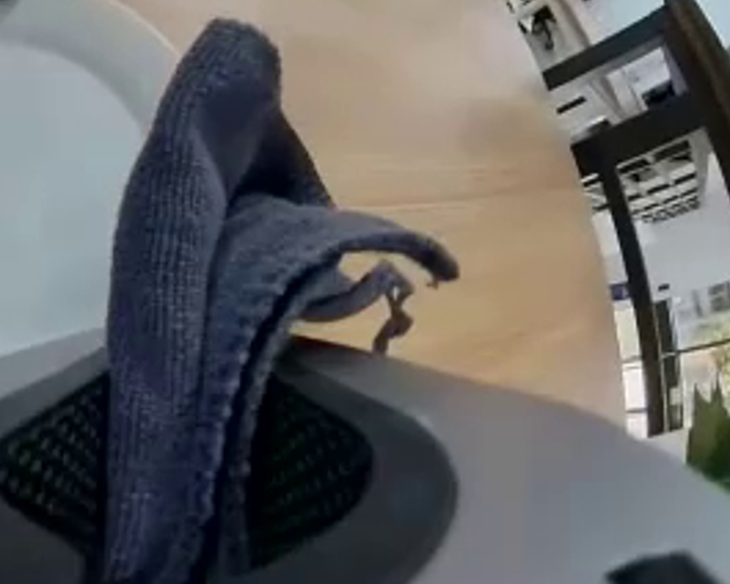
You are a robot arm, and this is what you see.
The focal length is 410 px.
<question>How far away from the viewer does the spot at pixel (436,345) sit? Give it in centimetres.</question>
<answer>I'd say 24.4 centimetres.</answer>
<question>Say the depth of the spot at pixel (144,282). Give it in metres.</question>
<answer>0.076 metres or so.</answer>
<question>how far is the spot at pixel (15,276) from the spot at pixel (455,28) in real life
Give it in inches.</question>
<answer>roughly 16.3 inches</answer>
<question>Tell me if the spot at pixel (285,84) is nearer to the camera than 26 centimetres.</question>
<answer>yes</answer>
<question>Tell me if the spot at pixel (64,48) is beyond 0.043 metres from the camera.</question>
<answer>yes</answer>
